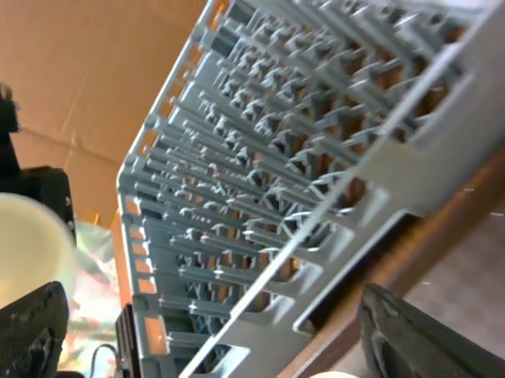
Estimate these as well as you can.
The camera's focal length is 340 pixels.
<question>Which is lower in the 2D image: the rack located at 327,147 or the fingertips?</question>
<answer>The fingertips are lower in the 2D image.</answer>
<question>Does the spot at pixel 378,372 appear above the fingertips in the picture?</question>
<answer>No.</answer>
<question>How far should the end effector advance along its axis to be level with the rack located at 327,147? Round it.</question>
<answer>The rack located at 327,147 is 20 centimeters ahead.</answer>
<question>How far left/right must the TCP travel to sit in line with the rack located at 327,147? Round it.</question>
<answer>Best guess: 10 centimeters right.</answer>
